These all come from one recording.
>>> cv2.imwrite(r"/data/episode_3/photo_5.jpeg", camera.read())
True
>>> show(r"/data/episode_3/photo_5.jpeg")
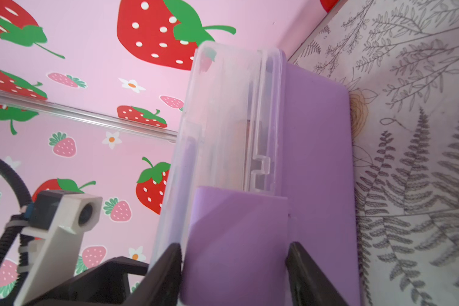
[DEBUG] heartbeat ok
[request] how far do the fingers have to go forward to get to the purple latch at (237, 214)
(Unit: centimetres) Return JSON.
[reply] {"result_cm": 0.9}
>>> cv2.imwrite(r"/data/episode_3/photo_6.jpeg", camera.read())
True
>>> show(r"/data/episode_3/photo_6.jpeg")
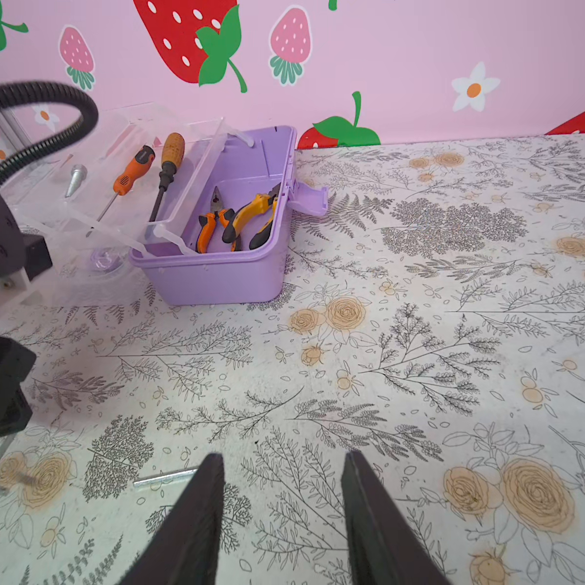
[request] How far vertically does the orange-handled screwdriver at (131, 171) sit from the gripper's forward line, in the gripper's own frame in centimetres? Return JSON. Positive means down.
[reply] {"down_cm": -2.0}
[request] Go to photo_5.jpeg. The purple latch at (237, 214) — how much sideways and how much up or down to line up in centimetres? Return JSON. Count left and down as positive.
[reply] {"left_cm": -0.2, "down_cm": -1.5}
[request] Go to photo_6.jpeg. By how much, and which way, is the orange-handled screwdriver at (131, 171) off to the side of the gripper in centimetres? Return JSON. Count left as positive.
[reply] {"left_cm": 19.0}
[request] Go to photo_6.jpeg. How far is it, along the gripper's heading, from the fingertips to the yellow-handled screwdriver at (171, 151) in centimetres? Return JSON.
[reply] {"result_cm": 38.3}
